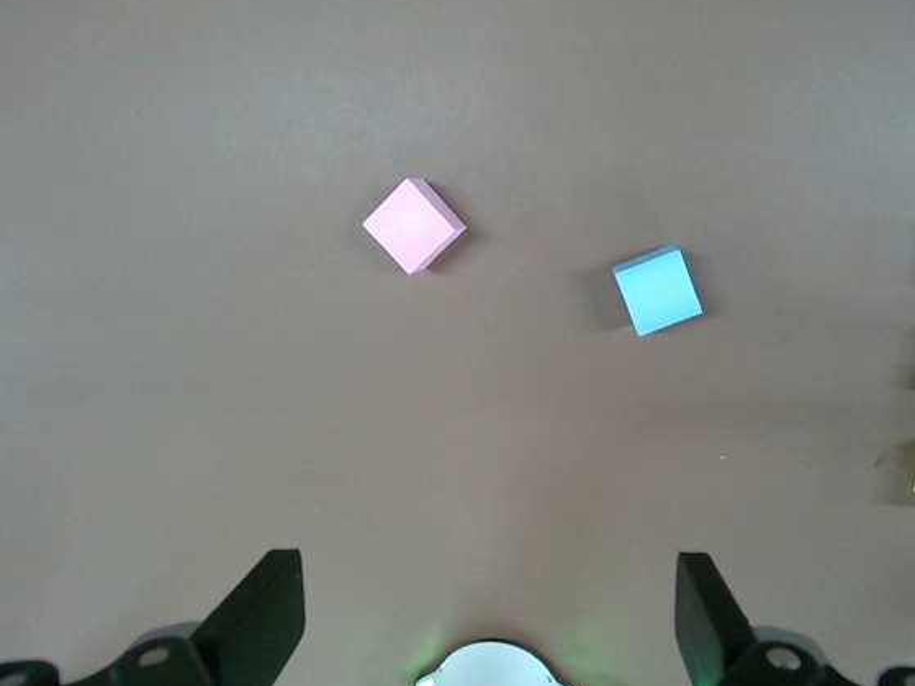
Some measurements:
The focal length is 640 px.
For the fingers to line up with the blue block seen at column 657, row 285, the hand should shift 12 cm to the right.
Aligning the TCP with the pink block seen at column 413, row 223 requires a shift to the left.
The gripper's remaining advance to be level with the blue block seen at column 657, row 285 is 40 cm.
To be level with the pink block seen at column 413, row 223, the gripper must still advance 41 cm.
